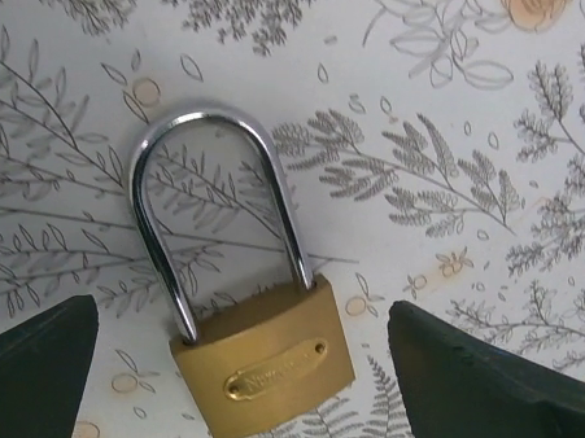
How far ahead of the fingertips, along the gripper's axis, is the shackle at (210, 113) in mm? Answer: 43 millimetres.
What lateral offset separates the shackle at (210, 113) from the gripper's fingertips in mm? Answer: Roughly 9 millimetres to the left.
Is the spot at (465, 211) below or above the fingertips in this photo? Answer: The spot at (465, 211) appears above the fingertips in the photo.
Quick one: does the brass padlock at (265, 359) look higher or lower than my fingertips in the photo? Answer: The brass padlock at (265, 359) is lower in the photo.
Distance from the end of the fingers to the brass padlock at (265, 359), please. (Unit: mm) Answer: About 26 millimetres.
